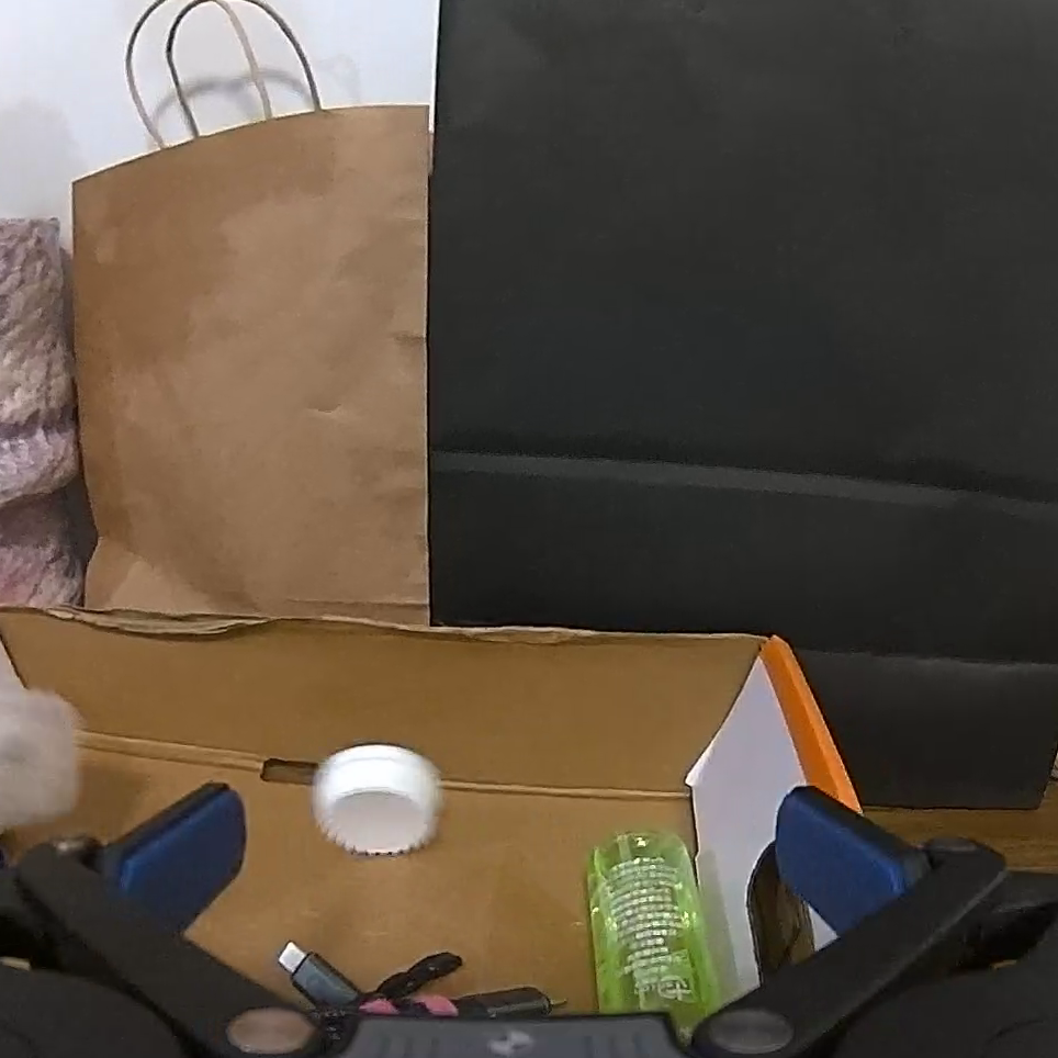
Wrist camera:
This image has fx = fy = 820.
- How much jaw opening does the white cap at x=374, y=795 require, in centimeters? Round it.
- I'd put it at 4cm.
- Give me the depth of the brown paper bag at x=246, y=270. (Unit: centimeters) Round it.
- Looks like 32cm.
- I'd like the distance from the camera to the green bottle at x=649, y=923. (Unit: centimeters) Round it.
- About 21cm.
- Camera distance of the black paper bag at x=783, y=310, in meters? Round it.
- About 0.24m from the camera.
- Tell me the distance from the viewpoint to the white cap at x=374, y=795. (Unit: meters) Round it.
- Maybe 0.27m.
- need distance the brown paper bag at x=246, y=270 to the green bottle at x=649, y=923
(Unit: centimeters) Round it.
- Best guess: 30cm.
